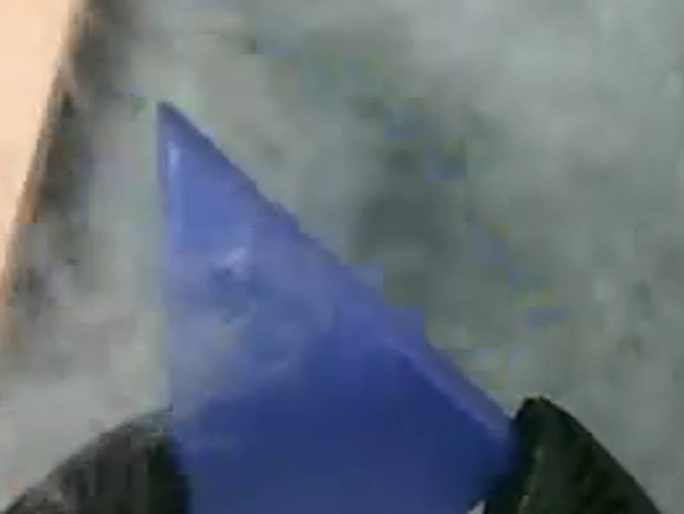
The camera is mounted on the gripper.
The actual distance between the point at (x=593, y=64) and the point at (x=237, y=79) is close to four centimetres.
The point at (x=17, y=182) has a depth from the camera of twelve centimetres.
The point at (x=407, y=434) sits eleven centimetres from the camera.
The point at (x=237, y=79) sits thirteen centimetres from the camera.
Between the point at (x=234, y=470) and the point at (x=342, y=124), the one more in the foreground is the point at (x=234, y=470).
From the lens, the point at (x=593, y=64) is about thirteen centimetres away.
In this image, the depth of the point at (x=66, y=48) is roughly twelve centimetres.
